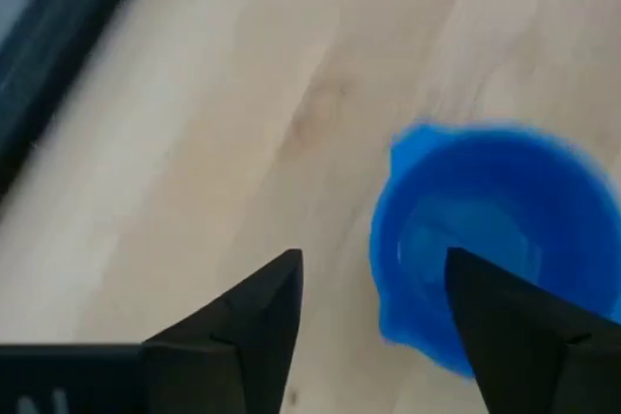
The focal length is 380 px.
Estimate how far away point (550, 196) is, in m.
0.137
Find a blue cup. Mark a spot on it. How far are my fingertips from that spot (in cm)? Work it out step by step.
Where the fingertips would meet: at (378, 271), depth ≈ 11.0 cm
Blue cup: at (496, 191), depth ≈ 15.6 cm
Forward = object depth - fingertip depth = 15.6 - 11.0 = 4.6 cm
Right of the fingertips ≈ 5.2 cm
Down from the fingertips ≈ -2.5 cm
Total distance = √(forward² + right² + down²) = √(4.6² + 5.2² + (-2.5)²) = 7.4 cm
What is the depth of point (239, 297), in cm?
7.5
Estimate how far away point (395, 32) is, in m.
0.185
